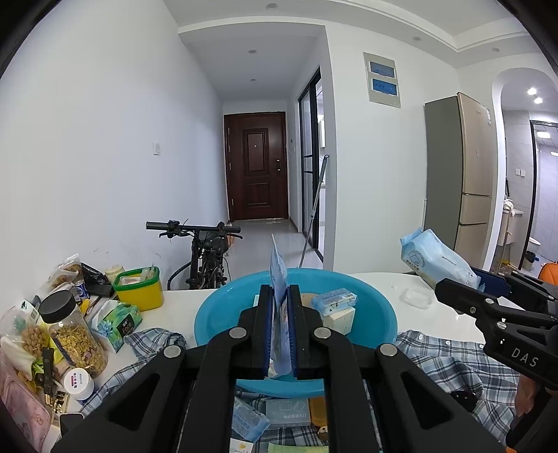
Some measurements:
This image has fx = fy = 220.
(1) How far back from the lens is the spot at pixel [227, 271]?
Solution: In camera coordinates, the spot at pixel [227, 271] has a depth of 2.312 metres.
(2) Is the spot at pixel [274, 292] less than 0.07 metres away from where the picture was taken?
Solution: no
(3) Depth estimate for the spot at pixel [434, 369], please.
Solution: In camera coordinates, the spot at pixel [434, 369] has a depth of 0.257 metres.
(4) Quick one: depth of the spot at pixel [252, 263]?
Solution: Seen from the camera, the spot at pixel [252, 263] lies at a depth of 2.516 metres.
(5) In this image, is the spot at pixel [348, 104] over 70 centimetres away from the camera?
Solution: yes
